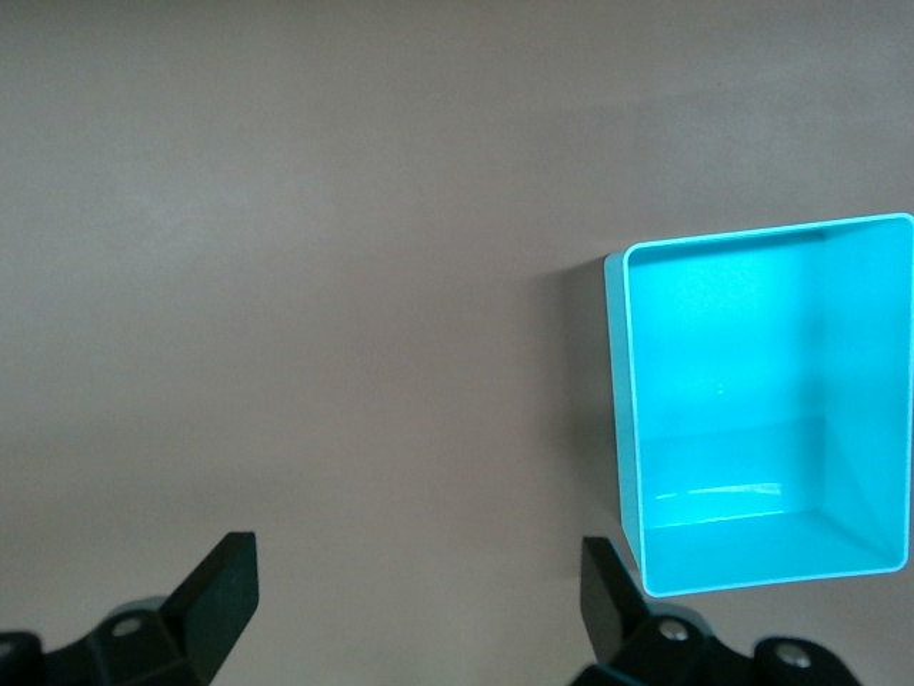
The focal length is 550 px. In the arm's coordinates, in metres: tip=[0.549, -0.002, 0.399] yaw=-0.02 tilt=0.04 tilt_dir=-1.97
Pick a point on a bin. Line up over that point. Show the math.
Bin: at (617, 400)
Where the gripper would land: (451, 344)
Gap right in the picture ≈ 0.167 m
Gap up in the picture ≈ -0.057 m
Picture right, in the arm's axes = (cos(yaw), sin(yaw)) = (cos(-0.02), sin(-0.02)) = (1.000, -0.020)
Picture up, in the arm's axes = (-sin(yaw), cos(yaw)) = (0.020, 1.000)
Move = gap right × picture right + gap up × picture up = 0.167 × (1.000, -0.020) + (-0.057) × (0.020, 1.000) = (0.166, -0.060) m
Target = tip + move = (0.549, -0.002) + (0.166, -0.060) = (0.715, -0.062) m
Distance to move = √(0.166² + (-0.060)²) = 0.177 m
Already lined up (within 0.02 m)? 0.177 ≥ 0.02, so no
